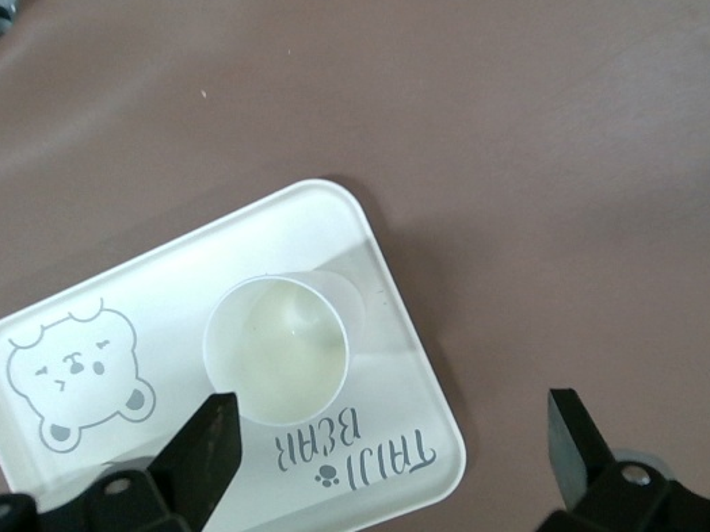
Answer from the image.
(1) How far is the cup from me, looking through this camera?
Options: 0.167 m | 0.346 m
Solution: 0.346 m
(2) right of the claw: the tray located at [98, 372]?
Options: Yes | No
Solution: No
(3) What advance is still needed to bring the fingertips level with the tray?
Options: 0.112 m | 0.194 m
Solution: 0.194 m
